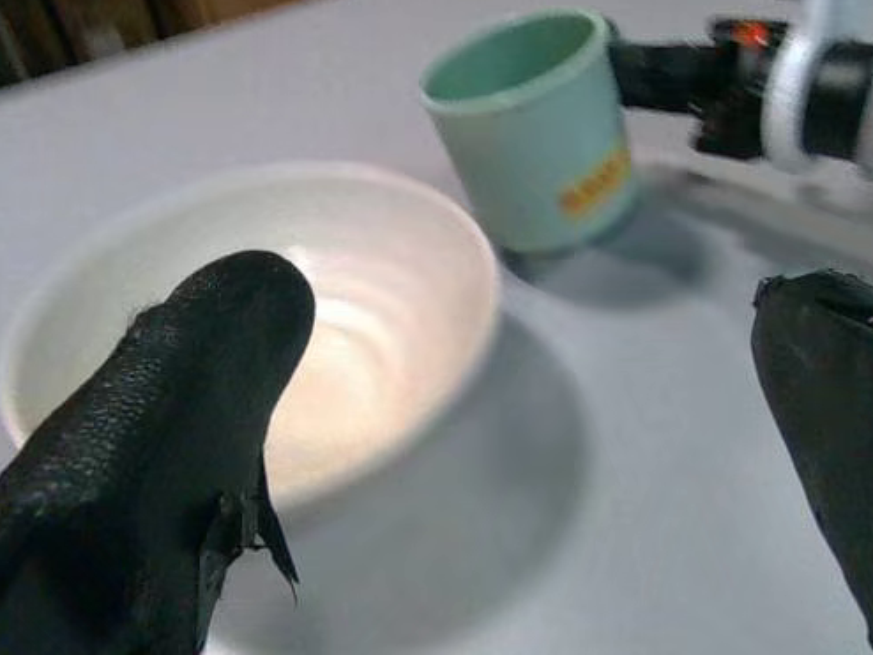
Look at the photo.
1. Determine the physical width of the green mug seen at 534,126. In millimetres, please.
I'd say 75 millimetres.
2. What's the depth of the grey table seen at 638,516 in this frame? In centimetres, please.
Somewhere near 23.4 centimetres.
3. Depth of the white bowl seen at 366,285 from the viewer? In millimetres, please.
288 millimetres, roughly.
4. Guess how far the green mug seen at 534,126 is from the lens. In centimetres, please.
Maybe 28.2 centimetres.
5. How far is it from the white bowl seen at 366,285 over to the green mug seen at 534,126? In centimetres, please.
Roughly 9.1 centimetres in a straight line.
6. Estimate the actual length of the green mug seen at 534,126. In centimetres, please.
Best guess, 10.7 centimetres.
